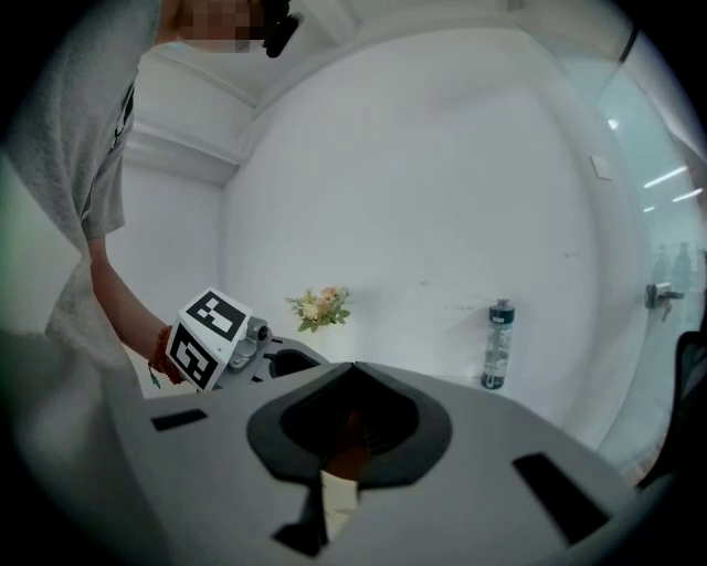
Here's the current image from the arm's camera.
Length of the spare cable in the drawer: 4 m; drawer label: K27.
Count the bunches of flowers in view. One bunch
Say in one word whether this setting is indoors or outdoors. Indoors
What depth does the camera see point (254, 173) at? Approximately 0.923 m.
Could you tell me how far apart the spot seen at (502, 315) and point (350, 252) really are? Approximately 0.513 m.
Which lies at a shorter distance from the camera: the spot seen at (329, 342) or the spot seen at (502, 315)? The spot seen at (502, 315).
In this photo, does point (483, 344) lie less than 0.2 m from the point the shot was taken from? Nope.
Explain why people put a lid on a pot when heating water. A lid keeps heat and steam in, so the water boils sooner.
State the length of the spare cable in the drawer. 4 m
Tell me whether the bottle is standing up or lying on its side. The bottle is standing upright.
